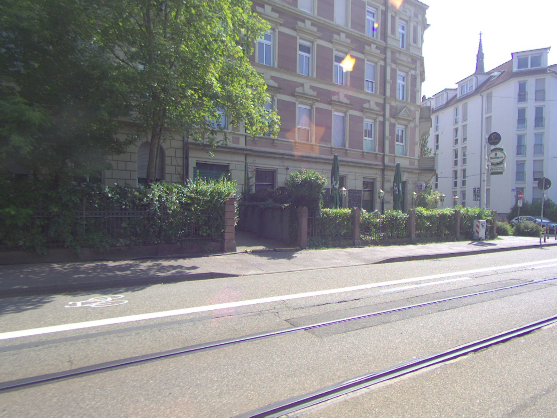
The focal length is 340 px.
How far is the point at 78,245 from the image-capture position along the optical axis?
351 inches

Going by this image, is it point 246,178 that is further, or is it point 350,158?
point 350,158

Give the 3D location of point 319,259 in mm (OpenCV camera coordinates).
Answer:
(1239, 1467, 10375)

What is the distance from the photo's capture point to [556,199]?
123 ft

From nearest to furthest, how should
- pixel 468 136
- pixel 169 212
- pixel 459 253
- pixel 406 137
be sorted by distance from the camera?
pixel 169 212
pixel 459 253
pixel 406 137
pixel 468 136

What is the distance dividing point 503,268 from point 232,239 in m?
7.75

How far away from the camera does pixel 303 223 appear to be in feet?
40.9

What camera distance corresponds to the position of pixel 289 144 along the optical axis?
19.2m

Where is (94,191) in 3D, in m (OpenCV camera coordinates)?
(-4.95, -0.46, 9.24)

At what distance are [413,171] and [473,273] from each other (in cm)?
1745

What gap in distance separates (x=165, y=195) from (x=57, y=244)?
2.96 m

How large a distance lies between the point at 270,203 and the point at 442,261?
6768 mm

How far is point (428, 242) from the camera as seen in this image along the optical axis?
14692 mm

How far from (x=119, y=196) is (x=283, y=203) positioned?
235 inches

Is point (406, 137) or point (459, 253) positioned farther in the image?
point (406, 137)

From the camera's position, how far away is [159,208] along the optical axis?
1003 cm

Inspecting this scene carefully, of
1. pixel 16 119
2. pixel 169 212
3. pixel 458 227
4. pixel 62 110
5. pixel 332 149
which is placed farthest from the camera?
pixel 332 149

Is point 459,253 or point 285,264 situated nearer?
point 285,264

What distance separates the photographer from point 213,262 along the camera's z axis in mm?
8840

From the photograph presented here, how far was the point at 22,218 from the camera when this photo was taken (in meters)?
8.31

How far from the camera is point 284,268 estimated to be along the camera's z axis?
9.02 m

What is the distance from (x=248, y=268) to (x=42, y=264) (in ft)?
15.6

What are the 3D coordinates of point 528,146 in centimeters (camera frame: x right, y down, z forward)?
(2626, -625, 3589)
